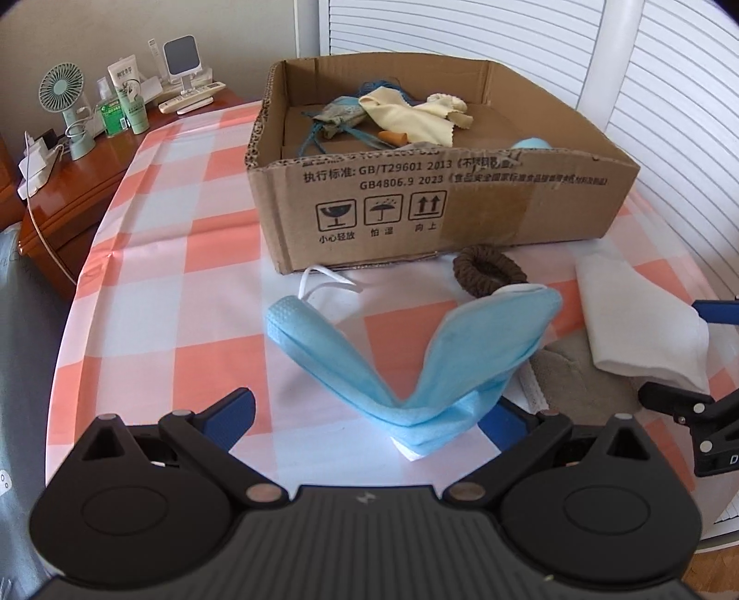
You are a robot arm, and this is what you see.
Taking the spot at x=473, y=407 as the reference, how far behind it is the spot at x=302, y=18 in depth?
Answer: Around 22.6 in deeper.
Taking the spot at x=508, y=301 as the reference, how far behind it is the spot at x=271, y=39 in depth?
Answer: Around 22.6 in deeper.
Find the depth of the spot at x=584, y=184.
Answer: The depth is 7.0 in.
